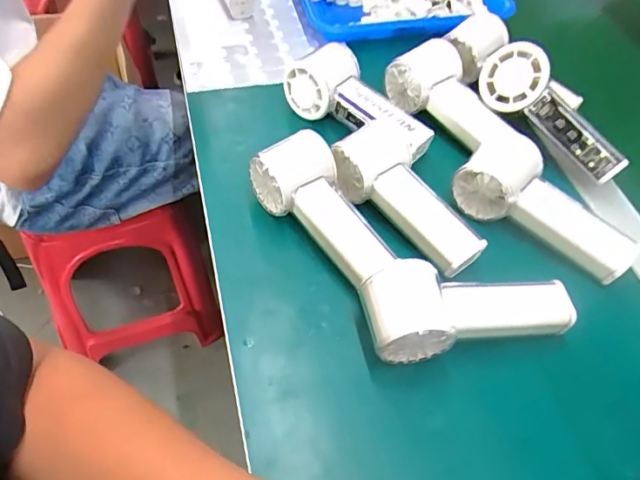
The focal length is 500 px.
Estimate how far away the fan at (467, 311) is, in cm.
37.1
